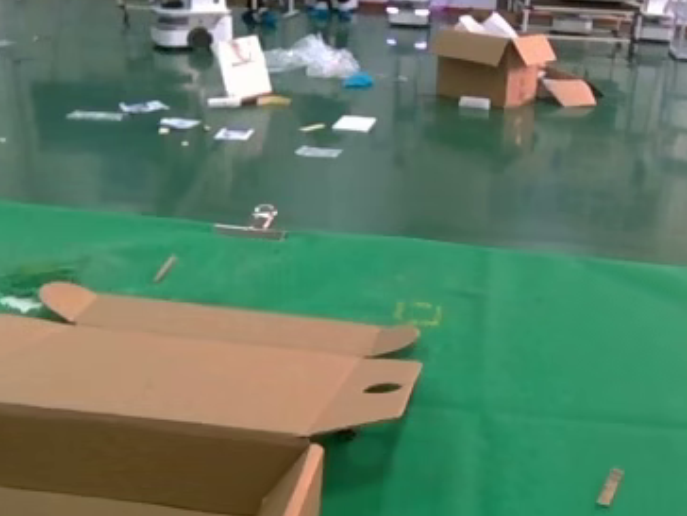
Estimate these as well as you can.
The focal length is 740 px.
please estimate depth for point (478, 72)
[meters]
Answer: 4.095 m
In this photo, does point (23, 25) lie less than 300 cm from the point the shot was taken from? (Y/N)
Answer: N
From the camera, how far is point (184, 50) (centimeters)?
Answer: 505.6 cm
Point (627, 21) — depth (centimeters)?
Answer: 530.6 cm
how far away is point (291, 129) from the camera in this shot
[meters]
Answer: 3.718 m
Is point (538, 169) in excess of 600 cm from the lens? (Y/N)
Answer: N
